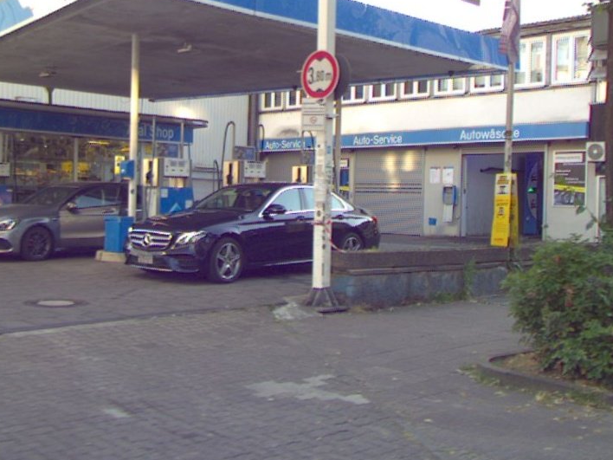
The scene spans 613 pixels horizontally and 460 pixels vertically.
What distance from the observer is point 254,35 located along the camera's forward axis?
16.1m

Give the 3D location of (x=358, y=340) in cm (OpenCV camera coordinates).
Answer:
(49, 106, 878)

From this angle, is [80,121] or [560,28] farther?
[560,28]

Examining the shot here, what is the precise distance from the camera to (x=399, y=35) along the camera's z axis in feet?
54.1

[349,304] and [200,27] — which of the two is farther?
[200,27]

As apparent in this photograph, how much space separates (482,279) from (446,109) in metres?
19.5

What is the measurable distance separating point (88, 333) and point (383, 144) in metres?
26.8

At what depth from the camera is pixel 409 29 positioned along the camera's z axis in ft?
54.8

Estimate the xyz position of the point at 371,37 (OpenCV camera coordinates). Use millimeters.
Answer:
(1204, -3565, 16842)

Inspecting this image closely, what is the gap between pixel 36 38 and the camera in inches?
630

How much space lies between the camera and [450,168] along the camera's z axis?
107 feet

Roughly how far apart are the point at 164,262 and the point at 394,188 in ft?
73.9

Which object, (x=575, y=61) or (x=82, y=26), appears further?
(x=575, y=61)

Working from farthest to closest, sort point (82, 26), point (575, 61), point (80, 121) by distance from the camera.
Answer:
1. point (575, 61)
2. point (80, 121)
3. point (82, 26)

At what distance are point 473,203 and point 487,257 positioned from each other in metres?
20.8

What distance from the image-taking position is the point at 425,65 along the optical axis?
19.7 metres

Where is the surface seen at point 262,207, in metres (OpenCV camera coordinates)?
(-0.70, -0.33, 13.17)

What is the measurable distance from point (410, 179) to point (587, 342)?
26.6m

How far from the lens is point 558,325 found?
743 cm

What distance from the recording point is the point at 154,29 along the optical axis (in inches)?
598

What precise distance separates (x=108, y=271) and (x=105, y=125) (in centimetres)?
1072

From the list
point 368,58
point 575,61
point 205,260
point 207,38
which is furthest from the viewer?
point 575,61

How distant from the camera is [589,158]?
29.3 m
